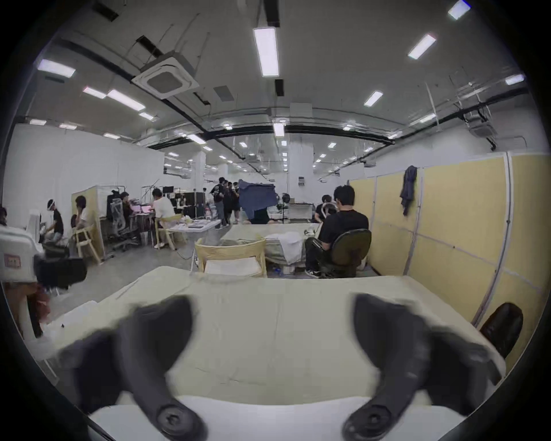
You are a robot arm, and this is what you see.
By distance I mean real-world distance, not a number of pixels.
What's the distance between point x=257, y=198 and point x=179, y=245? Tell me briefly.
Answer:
Estimated: 2.13 metres.
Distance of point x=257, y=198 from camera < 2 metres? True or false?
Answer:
false
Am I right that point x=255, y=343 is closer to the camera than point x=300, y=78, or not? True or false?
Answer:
true
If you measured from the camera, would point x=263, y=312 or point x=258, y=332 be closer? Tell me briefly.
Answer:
Point x=258, y=332, it seems.
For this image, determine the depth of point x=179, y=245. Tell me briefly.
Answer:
Roughly 3.18 metres.
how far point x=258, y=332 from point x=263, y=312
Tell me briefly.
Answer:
0.13 metres
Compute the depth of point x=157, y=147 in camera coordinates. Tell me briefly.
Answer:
It's about 5.94 metres away.
